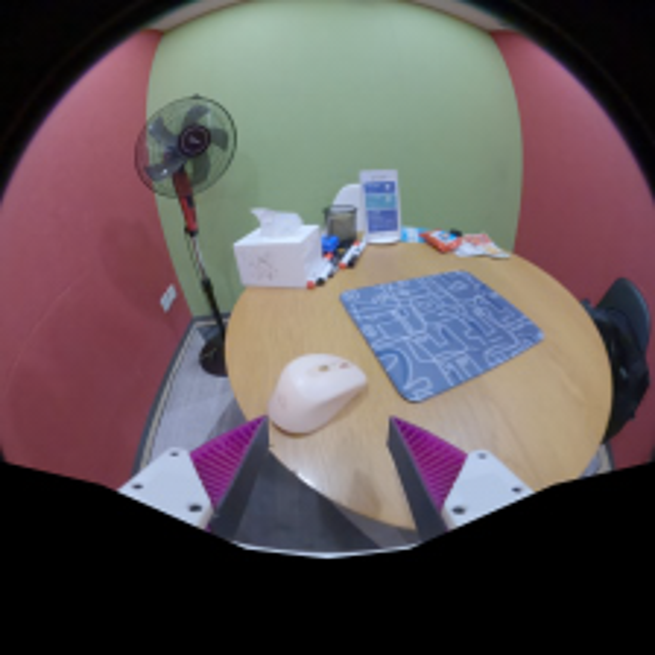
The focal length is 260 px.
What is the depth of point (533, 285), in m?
0.452
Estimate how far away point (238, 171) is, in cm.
112.4
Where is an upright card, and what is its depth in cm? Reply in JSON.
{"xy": [381, 200], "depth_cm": 58.5}
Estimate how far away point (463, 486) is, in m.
0.072
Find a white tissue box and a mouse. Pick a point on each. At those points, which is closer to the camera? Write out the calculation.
White tissue box: at (276, 250), depth ≈ 44.3 cm
Mouse: at (317, 393), depth ≈ 24.1 cm
Compare the depths: 24.1 < 44.3
Answer: mouse
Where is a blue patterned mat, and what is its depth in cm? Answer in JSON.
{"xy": [440, 323], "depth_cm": 36.3}
